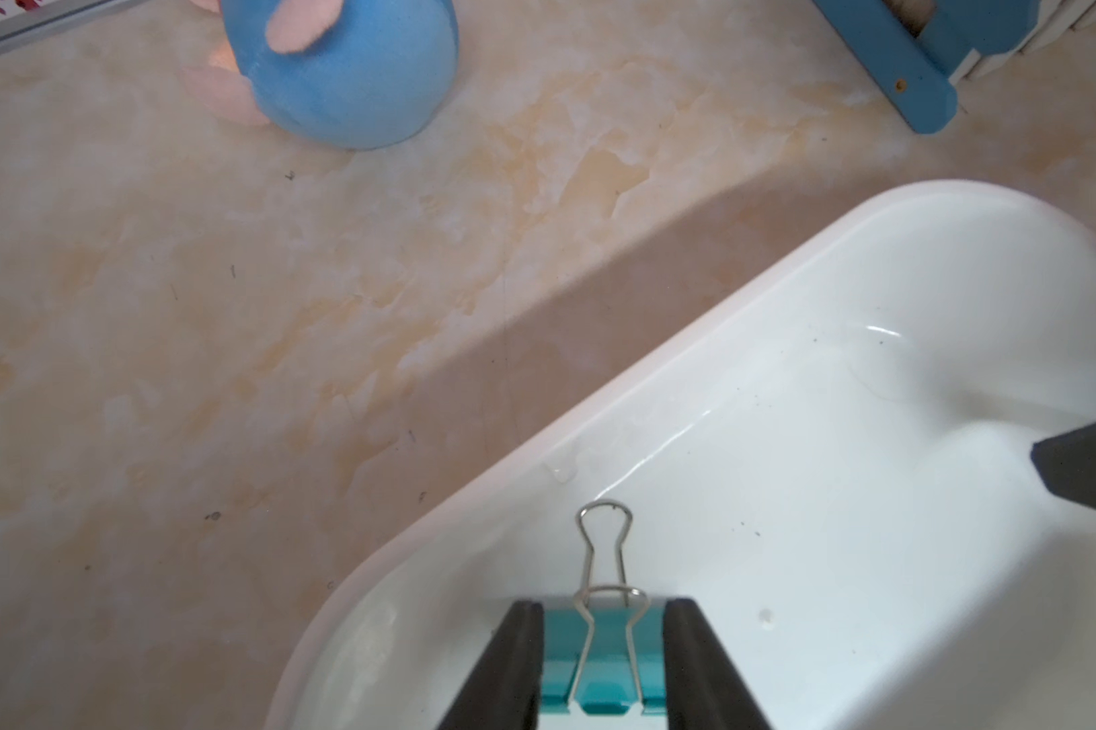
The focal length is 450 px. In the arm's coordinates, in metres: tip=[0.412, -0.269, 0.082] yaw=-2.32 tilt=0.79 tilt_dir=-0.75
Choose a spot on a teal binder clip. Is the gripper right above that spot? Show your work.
Teal binder clip: pixel (601, 666)
Where the gripper would land: (597, 591)
Gap right in the picture ≈ 0.001 m
Gap up in the picture ≈ -0.018 m
Picture right, in the arm's axes = (cos(yaw), sin(yaw)) = (cos(-2.32), sin(-2.32)) = (-0.681, -0.732)
Picture up, in the arm's axes = (-sin(yaw), cos(yaw)) = (0.732, -0.681)
Move = gap right × picture right + gap up × picture up = 0.001 × (-0.681, -0.732) + (-0.018) × (0.732, -0.681) = (-0.014, 0.012) m
Goal = tip + move = (0.412, -0.269) + (-0.014, 0.012) = (0.398, -0.257) m
Length of the move = √((-0.014)² + 0.012²) = 0.018 m
Lined up (within 0.02 m)? 0.018 < 0.02, so yes
